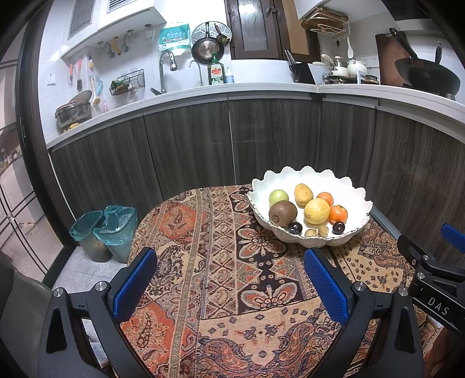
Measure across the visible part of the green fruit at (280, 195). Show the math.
Real span ≈ 4.6 cm
Edges: (268, 199), (287, 193)
Apparent span = sqrt((287 - 268)^2 + (199 - 193)^2) = 20 px
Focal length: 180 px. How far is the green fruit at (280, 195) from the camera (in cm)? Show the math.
Distance = focal length * real span / apparent span = 180 * 4.6 / 20 = 41.4 cm
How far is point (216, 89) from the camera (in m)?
0.651
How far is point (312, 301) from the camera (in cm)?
21.6
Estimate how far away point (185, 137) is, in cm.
76.9
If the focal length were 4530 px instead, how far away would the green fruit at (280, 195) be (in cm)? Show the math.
Distance = focal length * real span / apparent span = 4530 * 4.6 / 20 = 1041.9 cm
